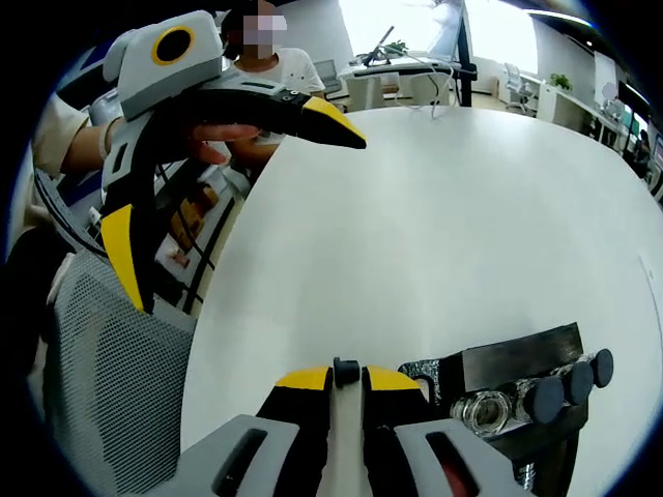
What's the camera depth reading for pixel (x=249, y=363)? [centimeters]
14.4 cm.

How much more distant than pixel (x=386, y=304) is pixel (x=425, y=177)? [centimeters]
7.2 cm.

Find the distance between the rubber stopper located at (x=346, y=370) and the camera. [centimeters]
11.7 cm.

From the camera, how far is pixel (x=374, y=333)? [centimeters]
14.0 cm.

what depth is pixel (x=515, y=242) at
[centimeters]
14.9 cm.

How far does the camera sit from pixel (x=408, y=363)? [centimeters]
12.1 cm.

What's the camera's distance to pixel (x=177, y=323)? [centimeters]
17.3 cm.

